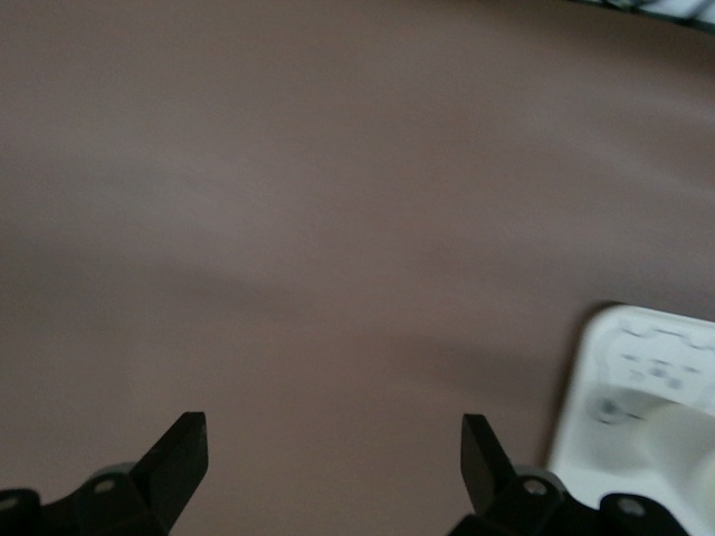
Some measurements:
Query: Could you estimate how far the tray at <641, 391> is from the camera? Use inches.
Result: 14.1 inches.
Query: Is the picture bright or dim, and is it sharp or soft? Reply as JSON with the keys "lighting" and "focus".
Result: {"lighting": "dim", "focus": "soft"}
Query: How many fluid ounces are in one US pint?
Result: 16 US fluid ounces
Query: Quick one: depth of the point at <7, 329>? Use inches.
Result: 15.3 inches.
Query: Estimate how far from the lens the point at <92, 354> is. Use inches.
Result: 15.2 inches.
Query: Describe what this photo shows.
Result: Two black gripper fingers reach over a mostly bare brownish surface, with a white item bearing a cartoon drawing at the lower right and part of a dark-edged object in the top right corner.
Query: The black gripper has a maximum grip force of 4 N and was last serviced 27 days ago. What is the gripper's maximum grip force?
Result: The gripper's maximum grip force is 4 N.
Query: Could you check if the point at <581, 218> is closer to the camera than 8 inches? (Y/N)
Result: N.
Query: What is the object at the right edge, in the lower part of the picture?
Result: It is a white tray-like item with rounded corners and a cartoon face drawn on it, with a pale rounded object on top.
